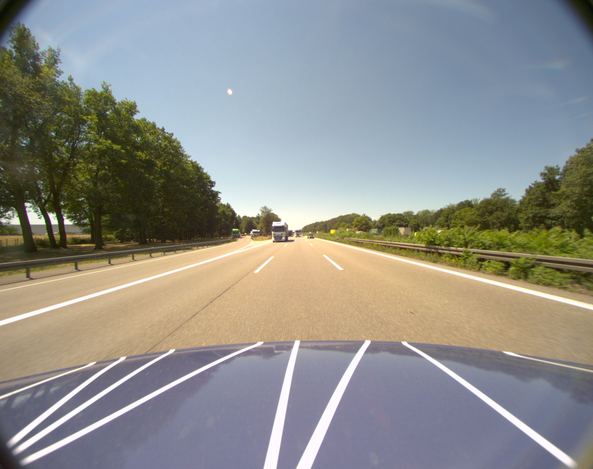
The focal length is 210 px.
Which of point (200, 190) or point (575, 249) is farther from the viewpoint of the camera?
point (200, 190)

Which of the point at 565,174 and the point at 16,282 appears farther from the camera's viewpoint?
the point at 565,174

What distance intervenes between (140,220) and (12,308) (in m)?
27.2

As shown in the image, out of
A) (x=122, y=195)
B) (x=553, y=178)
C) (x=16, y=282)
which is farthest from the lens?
(x=553, y=178)

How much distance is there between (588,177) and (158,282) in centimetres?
5545

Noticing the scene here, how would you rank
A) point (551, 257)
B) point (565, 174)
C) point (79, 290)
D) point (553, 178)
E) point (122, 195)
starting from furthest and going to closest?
1. point (553, 178)
2. point (565, 174)
3. point (122, 195)
4. point (79, 290)
5. point (551, 257)

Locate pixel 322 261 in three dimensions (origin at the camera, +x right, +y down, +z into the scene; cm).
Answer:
(138, 140, 1180)

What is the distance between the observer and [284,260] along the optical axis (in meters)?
12.7

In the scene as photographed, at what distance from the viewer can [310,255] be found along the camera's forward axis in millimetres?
15330

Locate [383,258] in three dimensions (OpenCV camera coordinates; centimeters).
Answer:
(511, 128, 1247)

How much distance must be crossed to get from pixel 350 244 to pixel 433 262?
15.6 metres

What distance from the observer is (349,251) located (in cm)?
1745

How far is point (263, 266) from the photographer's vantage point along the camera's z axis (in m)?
10.8

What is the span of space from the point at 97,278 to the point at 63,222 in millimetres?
32862

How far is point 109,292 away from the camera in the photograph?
21.4ft

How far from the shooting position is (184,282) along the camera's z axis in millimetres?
7599

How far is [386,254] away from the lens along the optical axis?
14.9 meters

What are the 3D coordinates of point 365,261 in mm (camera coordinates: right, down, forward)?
(3688, 1329, 11398)

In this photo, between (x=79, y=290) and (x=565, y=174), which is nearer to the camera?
(x=79, y=290)

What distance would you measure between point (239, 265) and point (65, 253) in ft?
84.5

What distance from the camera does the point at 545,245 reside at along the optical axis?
6395mm

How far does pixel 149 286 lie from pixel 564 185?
204 feet

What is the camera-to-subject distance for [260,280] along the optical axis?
295 inches
